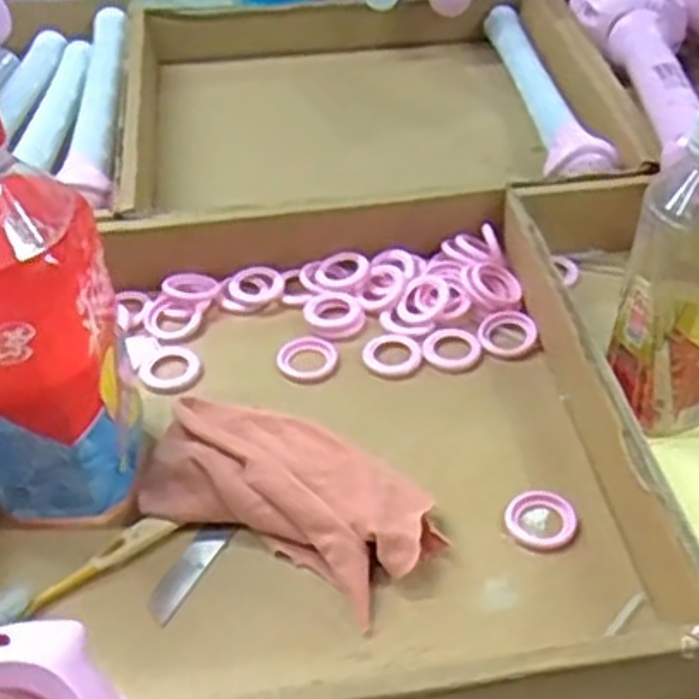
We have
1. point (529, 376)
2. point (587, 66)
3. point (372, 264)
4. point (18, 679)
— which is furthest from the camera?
point (587, 66)

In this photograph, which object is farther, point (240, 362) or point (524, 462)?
point (240, 362)

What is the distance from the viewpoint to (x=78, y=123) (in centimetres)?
77.7

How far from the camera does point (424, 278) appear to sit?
2.126ft

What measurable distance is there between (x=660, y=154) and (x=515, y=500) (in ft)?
0.976

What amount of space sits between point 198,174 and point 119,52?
17.6cm

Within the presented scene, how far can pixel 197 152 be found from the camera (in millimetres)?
775

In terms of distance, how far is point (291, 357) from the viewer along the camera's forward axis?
24.29 inches

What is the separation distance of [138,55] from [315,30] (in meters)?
0.163

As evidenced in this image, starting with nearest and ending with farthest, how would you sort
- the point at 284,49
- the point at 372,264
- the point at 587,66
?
the point at 372,264
the point at 587,66
the point at 284,49

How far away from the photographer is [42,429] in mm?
470

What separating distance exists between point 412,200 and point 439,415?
0.543 feet

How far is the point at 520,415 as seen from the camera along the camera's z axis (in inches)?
22.62

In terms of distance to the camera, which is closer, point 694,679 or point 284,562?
point 694,679

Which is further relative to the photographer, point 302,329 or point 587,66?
point 587,66

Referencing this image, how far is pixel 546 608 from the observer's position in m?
0.476

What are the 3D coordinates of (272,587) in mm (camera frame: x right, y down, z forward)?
(-39, 121, 488)

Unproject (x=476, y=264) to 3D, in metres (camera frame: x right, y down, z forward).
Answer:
(0.085, -0.057, 0.651)

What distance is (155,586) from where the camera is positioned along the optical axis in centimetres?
49.2

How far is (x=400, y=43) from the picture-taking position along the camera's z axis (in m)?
0.925

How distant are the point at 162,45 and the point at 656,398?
1.927ft

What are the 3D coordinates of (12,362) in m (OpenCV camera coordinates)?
(-0.151, 0.006, 0.443)

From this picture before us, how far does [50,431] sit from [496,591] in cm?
23.3
